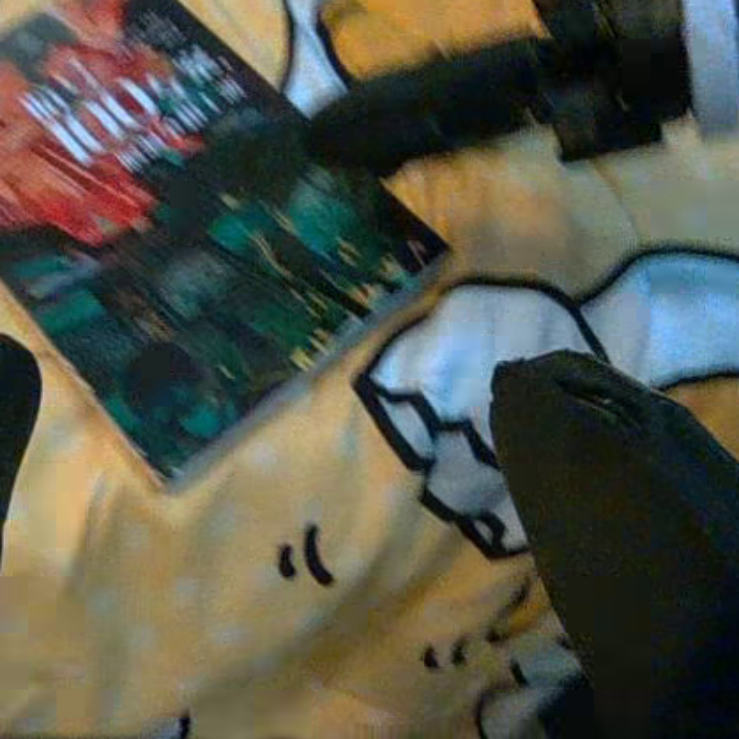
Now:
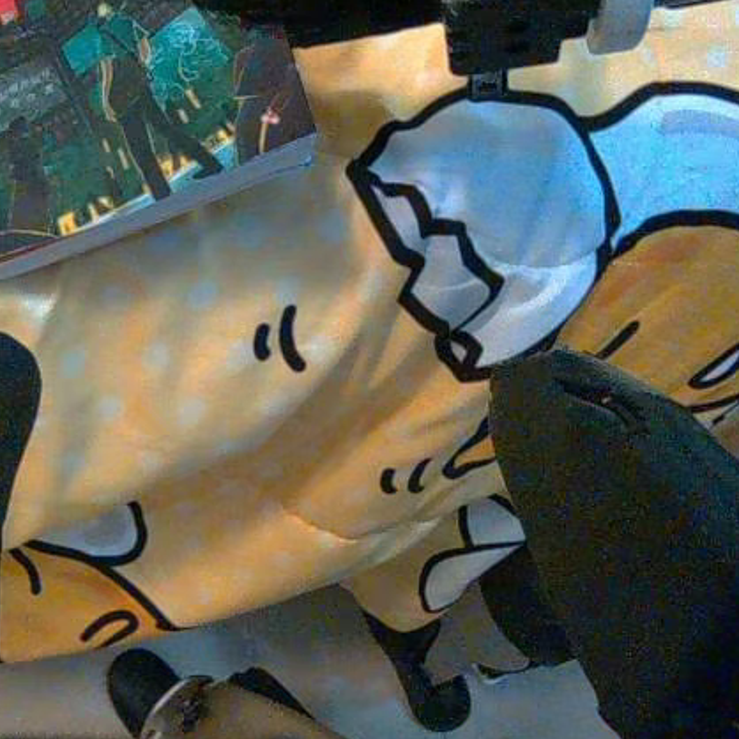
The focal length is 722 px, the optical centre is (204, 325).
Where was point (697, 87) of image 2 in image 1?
[675, 252]
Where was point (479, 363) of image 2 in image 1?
[504, 541]
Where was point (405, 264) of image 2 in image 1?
[418, 468]
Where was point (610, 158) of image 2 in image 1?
[603, 334]
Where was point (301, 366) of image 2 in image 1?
[329, 580]
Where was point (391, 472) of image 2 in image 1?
[432, 648]
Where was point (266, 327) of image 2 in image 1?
[289, 548]
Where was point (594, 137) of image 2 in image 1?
[584, 316]
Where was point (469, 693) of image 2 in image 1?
out of view
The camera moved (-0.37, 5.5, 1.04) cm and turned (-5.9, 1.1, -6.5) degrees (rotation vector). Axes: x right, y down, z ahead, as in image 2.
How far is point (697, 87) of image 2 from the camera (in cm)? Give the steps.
Match in image 1: (675, 252)
Lens distortion: small
Without the rotation = (675, 252) rotated by (5.9, -1.1, 6.5) degrees = (670, 231)
Parallax in y = 231 - 87 = 144 px
Pixels from centre = 231 - 325 = -94 px
Depth = (focal length * move down - pixels from centre * move ahead) / parallax = (722 * 5.5 - (-94) * 1.04) / 144 = (3971 - (-97.76)) / 144 = 4068.76 / 144 = 28.3 cm
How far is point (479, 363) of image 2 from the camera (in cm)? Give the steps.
Match in image 1: (504, 541)
Lens distortion: small
Without the rotation = (504, 541) rotated by (5.9, -1.1, 6.5) degrees = (459, 491)
Parallax in y = 491 - 363 = 128 px
Pixels from centre = 491 - 325 = 166 px
Depth = (focal length * move down - pixels from centre * move ahead) / parallax = (722 * 5.5 - 166 * 1.04) / 128 = (3971 - 172.64) / 128 = 3798.36 / 128 = 29.7 cm
